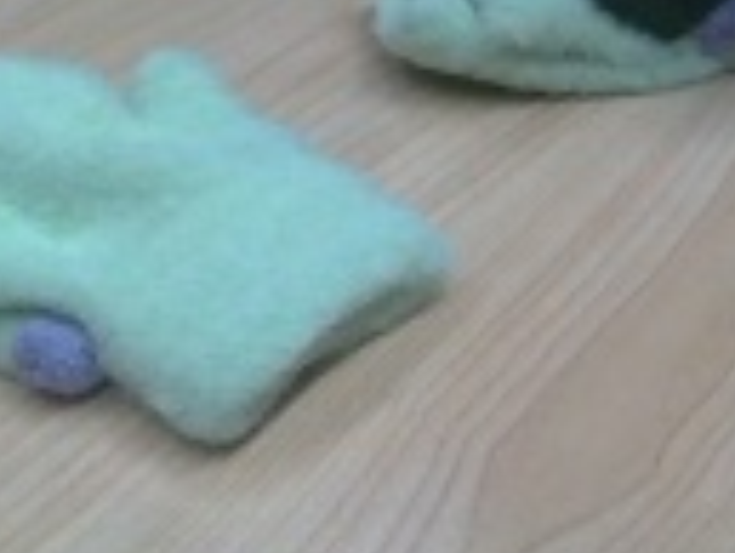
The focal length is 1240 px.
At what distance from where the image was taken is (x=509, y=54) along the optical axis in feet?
0.91

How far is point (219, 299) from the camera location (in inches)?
7.76

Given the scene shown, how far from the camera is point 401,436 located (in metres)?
0.20

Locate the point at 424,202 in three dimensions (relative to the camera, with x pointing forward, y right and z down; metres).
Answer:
(0.250, 0.011, -0.015)

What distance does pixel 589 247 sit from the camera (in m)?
0.23

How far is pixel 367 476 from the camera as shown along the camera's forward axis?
0.19 meters

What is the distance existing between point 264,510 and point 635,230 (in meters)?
0.10

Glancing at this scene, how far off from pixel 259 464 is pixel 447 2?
131 millimetres

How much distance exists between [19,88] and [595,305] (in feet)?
0.39

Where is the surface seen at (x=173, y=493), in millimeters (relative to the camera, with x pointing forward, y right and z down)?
(186, -29, 32)

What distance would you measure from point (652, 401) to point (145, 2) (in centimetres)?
20.4

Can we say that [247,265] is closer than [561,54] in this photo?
Yes

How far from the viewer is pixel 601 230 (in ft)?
0.79

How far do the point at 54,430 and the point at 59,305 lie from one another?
20 millimetres

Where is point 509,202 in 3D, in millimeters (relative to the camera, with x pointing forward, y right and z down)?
(249, 28, -15)

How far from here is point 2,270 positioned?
20.7 centimetres

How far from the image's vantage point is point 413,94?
28.9 centimetres

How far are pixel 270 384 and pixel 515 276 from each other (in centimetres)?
5.9

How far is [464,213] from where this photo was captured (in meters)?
0.25
